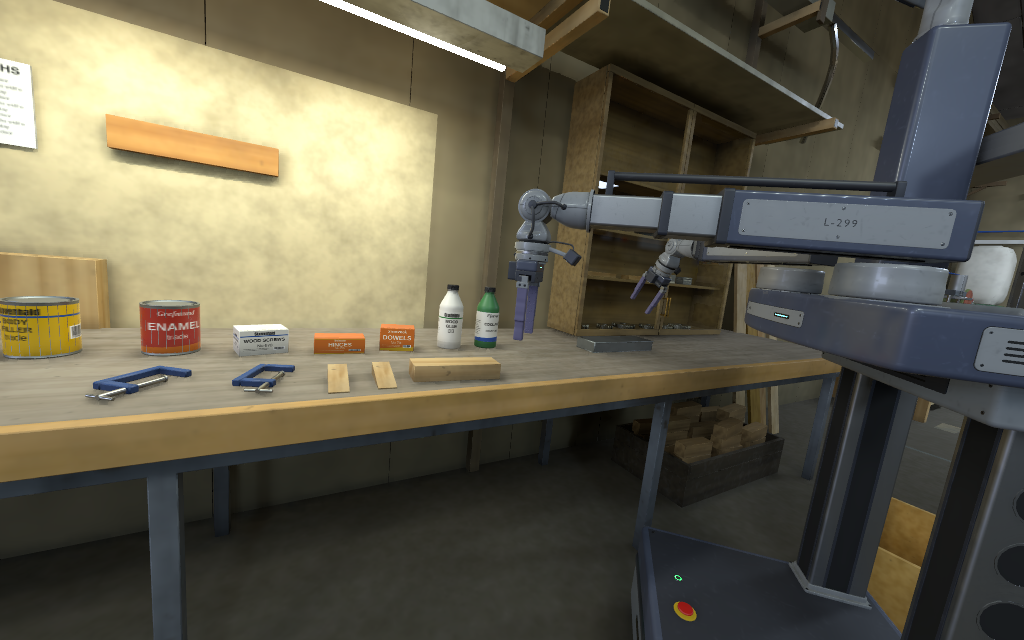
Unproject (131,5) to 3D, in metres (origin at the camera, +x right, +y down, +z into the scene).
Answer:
(-1.047, -0.866, 1.050)

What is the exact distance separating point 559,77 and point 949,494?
6.072ft

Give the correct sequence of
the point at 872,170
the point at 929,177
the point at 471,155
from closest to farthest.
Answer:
the point at 929,177 → the point at 471,155 → the point at 872,170

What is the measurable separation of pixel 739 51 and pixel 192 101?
9.131 ft

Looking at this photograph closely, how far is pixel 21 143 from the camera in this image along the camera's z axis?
98.9 cm

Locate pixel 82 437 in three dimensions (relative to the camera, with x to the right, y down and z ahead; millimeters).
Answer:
(-627, 172, 557)

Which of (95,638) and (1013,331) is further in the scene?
(95,638)

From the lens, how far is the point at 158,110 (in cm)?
111.0

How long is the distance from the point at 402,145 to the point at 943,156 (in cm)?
146.2

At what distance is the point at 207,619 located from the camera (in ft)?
3.283

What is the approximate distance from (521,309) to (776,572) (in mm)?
1022

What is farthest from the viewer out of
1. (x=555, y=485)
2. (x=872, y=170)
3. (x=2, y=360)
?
(x=872, y=170)

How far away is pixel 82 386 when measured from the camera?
2.273 feet

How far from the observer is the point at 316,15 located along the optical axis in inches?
49.50

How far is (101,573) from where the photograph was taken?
1101 millimetres

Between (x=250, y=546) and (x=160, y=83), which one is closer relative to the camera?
(x=160, y=83)

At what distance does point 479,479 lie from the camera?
5.793 feet

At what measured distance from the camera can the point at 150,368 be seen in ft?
2.547

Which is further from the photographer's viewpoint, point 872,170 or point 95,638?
point 872,170

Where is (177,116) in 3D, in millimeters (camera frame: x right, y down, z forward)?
(-992, -604, 1132)

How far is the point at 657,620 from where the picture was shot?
32.95 inches

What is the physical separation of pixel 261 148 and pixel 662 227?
1268mm

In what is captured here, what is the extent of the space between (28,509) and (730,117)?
3.250m
